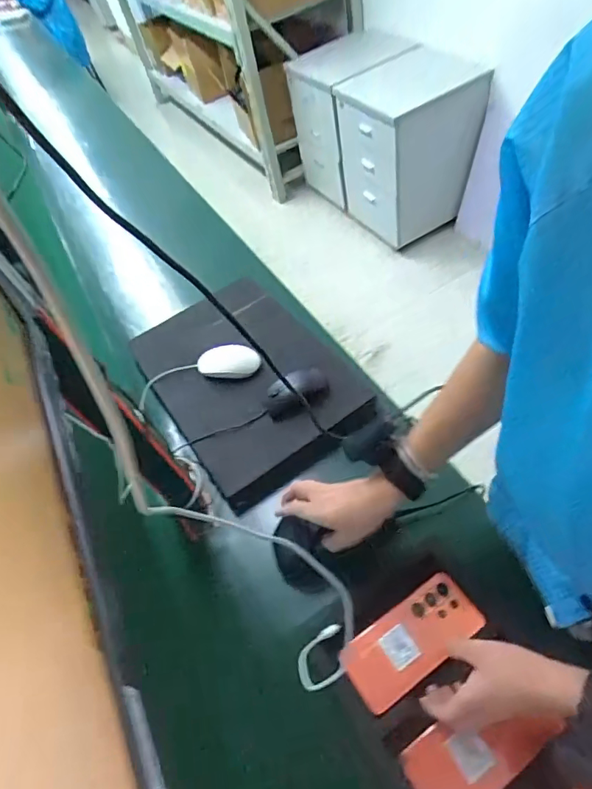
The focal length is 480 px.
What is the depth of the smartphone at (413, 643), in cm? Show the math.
Opposite edges: (354, 688), (465, 595)
True size across the line of sight ≈ 17.5 cm
Size in the image = √((465 − 354)² + (688 − 595)²) = 145 px
Distance = focal length × true size ÷ size in the image = 480 × 17.5 ÷ 145 = 57.9 cm
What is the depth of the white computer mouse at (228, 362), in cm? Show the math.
Opposite edges: (197, 361), (261, 361)
True size across the line of sight ≈ 11.5 cm
Size in the image = 261 − 197 = 64 px
Distance = focal length × true size ÷ size in the image = 480 × 11.5 ÷ 64 = 86.2 cm
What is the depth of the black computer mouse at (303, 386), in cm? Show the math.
Opposite edges: (266, 409), (327, 379)
True size across the line of sight ≈ 11.3 cm
Size in the image = √((327 − 266)² + (409 − 379)²) = 68 px
Distance = focal length × true size ÷ size in the image = 480 × 11.3 ÷ 68 = 79.8 cm
